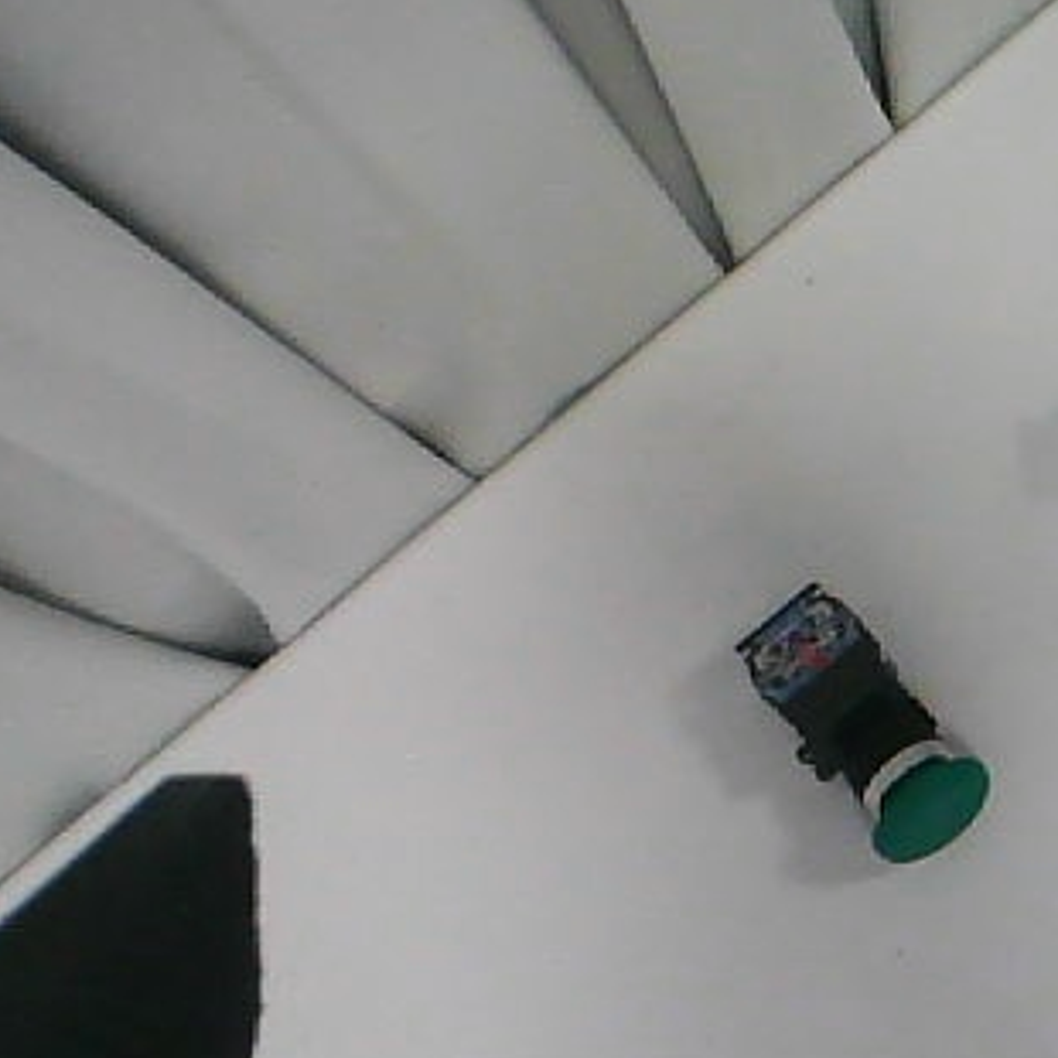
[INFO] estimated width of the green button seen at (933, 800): 3.7 cm
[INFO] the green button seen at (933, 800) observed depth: 46.7 cm
